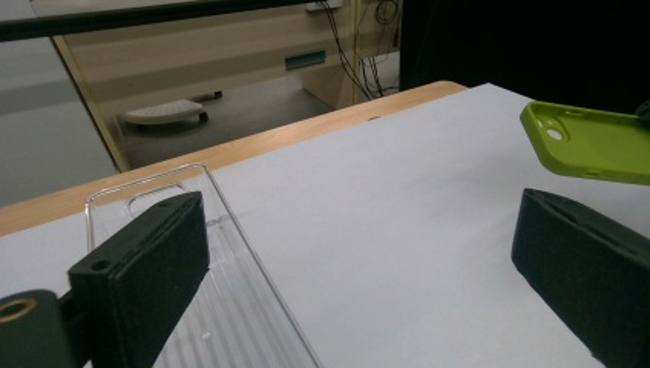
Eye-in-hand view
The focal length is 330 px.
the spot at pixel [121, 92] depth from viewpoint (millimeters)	1268
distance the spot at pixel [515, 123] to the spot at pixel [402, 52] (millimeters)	1129
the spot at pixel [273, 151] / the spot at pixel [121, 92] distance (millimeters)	1110
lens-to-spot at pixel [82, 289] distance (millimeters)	57
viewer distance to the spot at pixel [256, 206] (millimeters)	377
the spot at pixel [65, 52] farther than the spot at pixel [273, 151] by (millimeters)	631
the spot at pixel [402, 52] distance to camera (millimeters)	1523
